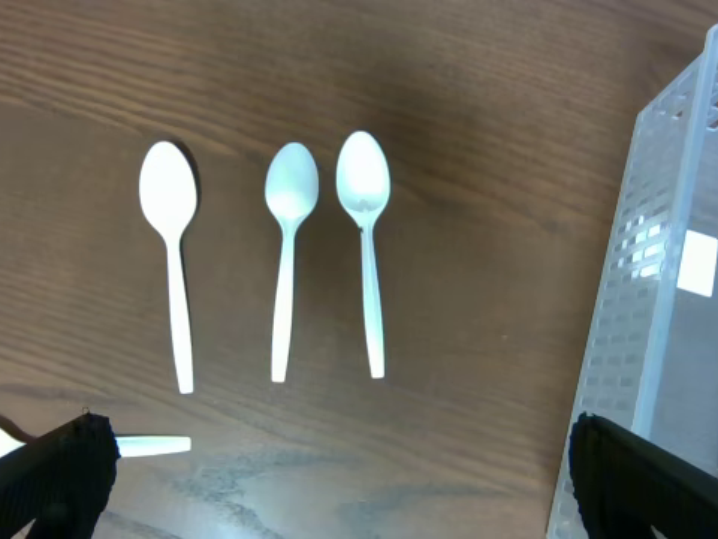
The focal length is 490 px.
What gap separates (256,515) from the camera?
0.989 ft

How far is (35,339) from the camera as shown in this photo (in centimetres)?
30.8

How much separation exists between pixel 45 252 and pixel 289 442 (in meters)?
0.209

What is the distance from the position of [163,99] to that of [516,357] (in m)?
0.312

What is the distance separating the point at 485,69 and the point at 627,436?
1.155 feet

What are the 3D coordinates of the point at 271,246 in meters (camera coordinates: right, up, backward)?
(-0.061, 0.016, -0.336)

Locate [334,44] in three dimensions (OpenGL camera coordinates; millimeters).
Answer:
(-19, 173, -372)

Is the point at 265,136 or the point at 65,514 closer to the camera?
the point at 65,514

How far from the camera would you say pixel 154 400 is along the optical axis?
0.308 metres

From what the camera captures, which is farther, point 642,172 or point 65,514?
point 642,172

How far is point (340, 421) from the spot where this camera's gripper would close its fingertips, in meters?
0.232

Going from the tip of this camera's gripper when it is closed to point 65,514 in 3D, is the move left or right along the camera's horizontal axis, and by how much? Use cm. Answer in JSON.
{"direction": "left", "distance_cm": 4.6}

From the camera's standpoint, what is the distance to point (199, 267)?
328 mm

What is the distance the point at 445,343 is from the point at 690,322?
17.6 cm

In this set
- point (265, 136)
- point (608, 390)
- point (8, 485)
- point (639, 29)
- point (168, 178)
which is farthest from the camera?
point (639, 29)

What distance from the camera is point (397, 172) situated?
355mm

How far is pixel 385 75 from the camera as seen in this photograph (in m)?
0.370

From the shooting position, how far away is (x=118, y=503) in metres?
0.295

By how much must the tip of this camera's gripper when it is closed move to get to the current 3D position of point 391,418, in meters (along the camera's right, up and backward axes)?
(0.026, -0.064, -0.226)

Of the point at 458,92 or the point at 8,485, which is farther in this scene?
the point at 458,92

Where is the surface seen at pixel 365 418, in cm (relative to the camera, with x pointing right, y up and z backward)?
(0.4, -9.8, -31.9)

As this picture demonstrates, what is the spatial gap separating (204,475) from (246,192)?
7.48 inches

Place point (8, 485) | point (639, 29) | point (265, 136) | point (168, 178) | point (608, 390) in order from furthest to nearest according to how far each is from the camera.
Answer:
point (639, 29) → point (265, 136) → point (168, 178) → point (608, 390) → point (8, 485)

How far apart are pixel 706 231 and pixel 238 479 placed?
0.374 m

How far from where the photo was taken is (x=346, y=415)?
31.9 cm

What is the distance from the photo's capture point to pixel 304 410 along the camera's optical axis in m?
0.316

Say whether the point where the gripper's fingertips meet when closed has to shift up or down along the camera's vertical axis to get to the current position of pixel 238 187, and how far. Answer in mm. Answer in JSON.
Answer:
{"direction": "up", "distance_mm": 92}
